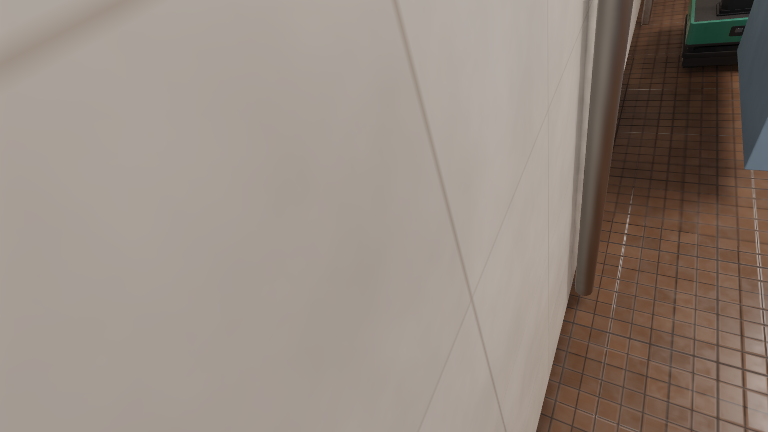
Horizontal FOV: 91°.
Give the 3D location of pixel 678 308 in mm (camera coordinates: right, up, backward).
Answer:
(878, -276, -1138)

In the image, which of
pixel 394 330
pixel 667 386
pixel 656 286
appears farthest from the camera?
pixel 656 286

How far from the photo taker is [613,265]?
4.237 ft

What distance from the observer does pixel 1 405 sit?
0.079 meters

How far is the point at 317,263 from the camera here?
0.515 feet

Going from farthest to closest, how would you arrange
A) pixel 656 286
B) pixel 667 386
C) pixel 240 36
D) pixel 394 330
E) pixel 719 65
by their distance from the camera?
pixel 719 65
pixel 656 286
pixel 667 386
pixel 394 330
pixel 240 36

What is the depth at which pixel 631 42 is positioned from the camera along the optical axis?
218.4cm

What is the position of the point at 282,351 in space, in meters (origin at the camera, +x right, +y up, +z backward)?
(-0.039, -0.052, -0.148)

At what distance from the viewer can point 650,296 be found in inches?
46.68

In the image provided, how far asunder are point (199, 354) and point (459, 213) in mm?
209

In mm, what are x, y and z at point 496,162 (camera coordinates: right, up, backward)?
(102, 48, -346)

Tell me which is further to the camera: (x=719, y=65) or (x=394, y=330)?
(x=719, y=65)

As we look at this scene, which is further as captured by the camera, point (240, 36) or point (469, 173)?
point (469, 173)

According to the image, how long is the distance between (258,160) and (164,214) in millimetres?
34

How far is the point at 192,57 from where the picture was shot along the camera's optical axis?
0.332 feet

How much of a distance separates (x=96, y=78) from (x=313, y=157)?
0.072 meters

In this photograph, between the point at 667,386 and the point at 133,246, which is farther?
the point at 667,386

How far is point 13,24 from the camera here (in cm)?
7.2

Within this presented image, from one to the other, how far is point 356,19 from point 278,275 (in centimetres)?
10.6

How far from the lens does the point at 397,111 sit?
0.191 meters

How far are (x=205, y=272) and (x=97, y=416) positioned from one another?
4.2cm

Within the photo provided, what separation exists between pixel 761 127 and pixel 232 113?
63.00 inches

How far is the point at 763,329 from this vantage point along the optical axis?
103.8 cm
